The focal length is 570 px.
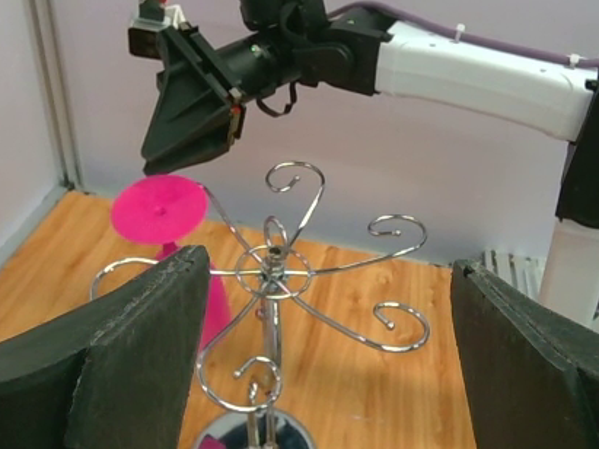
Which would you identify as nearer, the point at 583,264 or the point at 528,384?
the point at 528,384

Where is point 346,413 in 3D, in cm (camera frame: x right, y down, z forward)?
(5.8, 23.1, 70.9)

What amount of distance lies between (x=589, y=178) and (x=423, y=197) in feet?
1.517

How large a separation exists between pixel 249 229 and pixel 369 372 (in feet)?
1.250

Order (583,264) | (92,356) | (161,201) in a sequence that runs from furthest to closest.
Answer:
(583,264)
(161,201)
(92,356)

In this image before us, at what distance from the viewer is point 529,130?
79.5 centimetres

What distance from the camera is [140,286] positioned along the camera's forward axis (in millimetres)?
115

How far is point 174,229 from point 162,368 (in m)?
0.334

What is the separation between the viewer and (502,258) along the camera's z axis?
940mm

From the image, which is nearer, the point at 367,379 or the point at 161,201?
the point at 161,201

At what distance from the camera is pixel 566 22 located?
2.238 feet

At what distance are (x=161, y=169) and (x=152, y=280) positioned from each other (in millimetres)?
381

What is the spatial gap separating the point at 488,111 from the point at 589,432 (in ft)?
1.450

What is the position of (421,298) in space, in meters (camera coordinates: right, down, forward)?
(0.186, 0.111, 0.865)

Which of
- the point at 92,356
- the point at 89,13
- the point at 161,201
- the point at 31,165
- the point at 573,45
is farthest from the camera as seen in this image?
the point at 31,165

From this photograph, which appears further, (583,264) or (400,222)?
(400,222)

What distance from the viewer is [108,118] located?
3.069 ft

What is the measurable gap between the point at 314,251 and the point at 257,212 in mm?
142

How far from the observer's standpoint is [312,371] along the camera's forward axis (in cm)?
75.1

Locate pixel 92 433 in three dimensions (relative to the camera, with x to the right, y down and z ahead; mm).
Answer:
(-29, 29, 83)

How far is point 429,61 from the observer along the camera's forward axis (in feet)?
1.541

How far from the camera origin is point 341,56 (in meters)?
0.482

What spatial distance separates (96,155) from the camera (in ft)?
3.250
